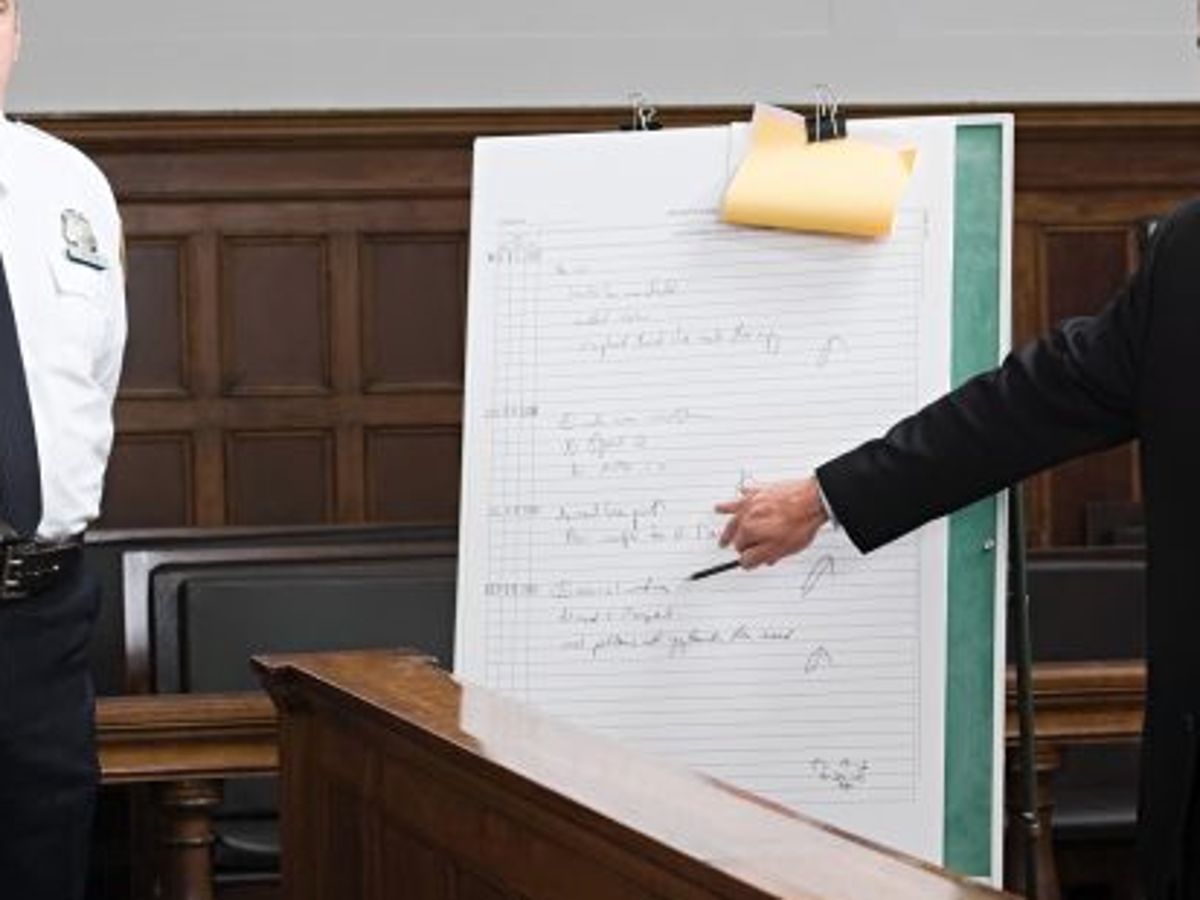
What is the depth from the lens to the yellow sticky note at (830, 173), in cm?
347.7
